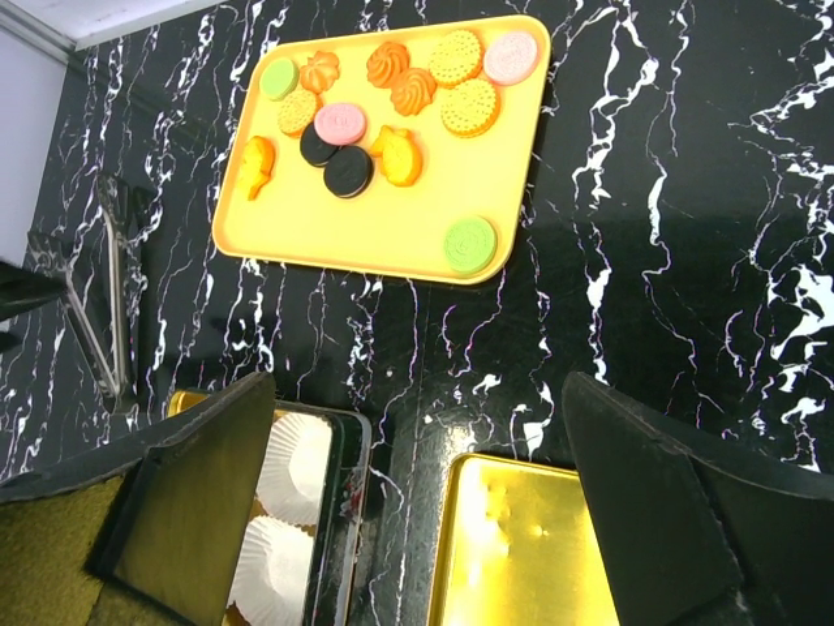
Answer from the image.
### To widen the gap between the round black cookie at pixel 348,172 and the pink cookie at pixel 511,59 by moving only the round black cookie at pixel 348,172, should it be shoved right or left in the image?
left

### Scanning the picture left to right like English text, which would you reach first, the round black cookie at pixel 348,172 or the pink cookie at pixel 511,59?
the round black cookie

